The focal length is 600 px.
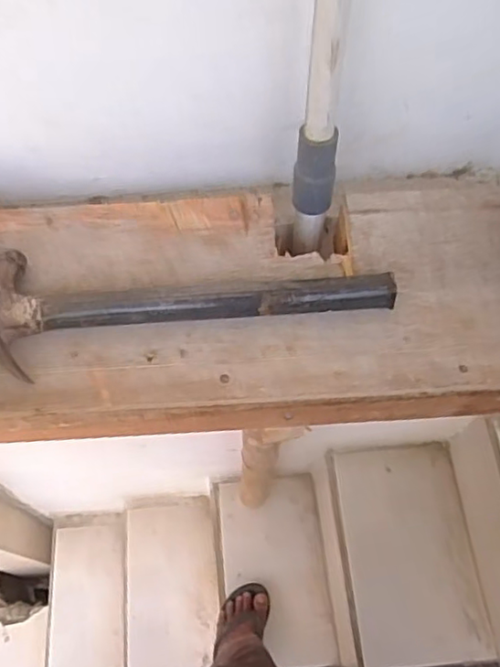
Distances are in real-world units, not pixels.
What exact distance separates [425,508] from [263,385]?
878 millimetres

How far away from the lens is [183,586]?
1.49 m

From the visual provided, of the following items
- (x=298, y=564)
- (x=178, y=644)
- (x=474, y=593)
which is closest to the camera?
(x=474, y=593)

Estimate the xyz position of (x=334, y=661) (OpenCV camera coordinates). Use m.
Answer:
(0.173, 0.675, 1.229)

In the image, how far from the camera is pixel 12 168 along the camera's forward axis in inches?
20.43

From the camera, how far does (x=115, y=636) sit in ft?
5.22

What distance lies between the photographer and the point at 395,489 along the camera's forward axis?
3.919 ft

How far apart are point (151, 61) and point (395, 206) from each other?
0.22 metres

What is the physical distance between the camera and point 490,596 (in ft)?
3.59

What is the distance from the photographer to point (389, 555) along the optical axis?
3.743 ft

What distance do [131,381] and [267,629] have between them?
101.8cm

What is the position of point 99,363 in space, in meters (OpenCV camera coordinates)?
(-0.109, 0.022, 0.433)

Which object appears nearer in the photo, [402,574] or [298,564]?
[402,574]

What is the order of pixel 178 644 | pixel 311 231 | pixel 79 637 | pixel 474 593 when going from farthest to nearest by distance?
1. pixel 79 637
2. pixel 178 644
3. pixel 474 593
4. pixel 311 231

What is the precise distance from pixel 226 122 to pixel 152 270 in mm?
137

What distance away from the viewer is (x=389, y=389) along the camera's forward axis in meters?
0.43

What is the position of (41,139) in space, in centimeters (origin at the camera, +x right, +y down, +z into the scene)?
(-16.9, -15.7, 49.1)

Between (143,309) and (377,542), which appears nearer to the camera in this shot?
(143,309)

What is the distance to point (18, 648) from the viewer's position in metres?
1.74

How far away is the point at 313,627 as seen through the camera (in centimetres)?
125.1

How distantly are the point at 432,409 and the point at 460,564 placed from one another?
0.80 meters

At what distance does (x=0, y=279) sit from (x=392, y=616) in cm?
96.6

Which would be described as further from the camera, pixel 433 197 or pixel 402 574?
pixel 402 574
